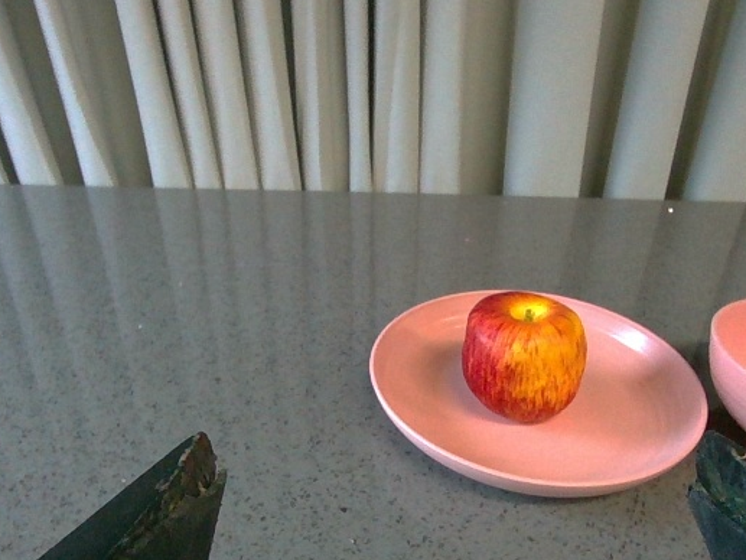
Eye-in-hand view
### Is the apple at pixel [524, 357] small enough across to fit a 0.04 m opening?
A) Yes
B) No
B) No

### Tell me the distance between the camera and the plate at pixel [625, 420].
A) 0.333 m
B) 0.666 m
A) 0.333 m

